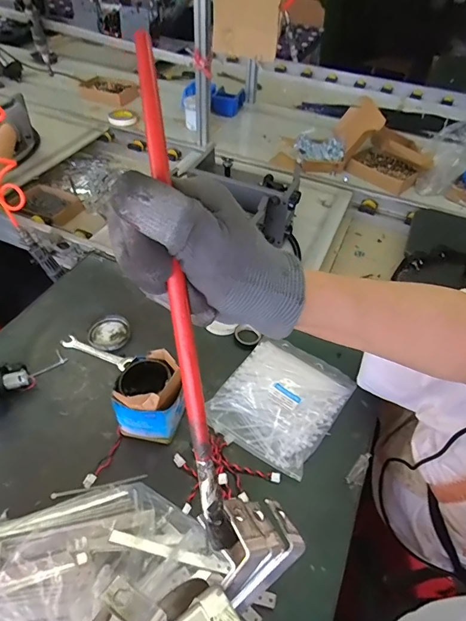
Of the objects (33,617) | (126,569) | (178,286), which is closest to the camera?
(178,286)

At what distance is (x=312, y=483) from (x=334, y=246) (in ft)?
2.550

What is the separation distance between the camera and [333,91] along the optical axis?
2.272 m

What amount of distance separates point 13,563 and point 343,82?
2.503 meters

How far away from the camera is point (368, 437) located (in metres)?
0.717

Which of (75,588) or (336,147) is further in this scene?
(336,147)

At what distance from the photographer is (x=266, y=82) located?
2269 millimetres

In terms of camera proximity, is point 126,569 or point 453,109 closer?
point 126,569

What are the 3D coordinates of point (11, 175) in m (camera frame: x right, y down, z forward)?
(-0.810, -0.495, 1.460)

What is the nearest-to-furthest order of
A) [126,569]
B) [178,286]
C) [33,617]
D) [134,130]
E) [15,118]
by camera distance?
[178,286], [33,617], [126,569], [15,118], [134,130]

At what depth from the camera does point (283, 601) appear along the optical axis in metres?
0.544

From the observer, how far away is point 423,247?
127.1cm

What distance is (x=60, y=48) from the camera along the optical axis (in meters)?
2.083

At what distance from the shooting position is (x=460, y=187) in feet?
4.323

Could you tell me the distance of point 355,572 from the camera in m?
1.018

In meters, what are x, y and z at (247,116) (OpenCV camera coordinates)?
(0.063, -0.873, 1.789)

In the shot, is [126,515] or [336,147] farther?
[336,147]

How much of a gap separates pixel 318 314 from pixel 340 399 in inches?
21.70

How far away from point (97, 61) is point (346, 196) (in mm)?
1541

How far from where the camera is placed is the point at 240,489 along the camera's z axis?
2.111 feet

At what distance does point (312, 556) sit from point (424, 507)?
0.764 ft

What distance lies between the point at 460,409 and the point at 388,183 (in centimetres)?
99.4

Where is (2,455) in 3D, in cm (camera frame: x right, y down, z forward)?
(-38.7, 24.3, 67.0)
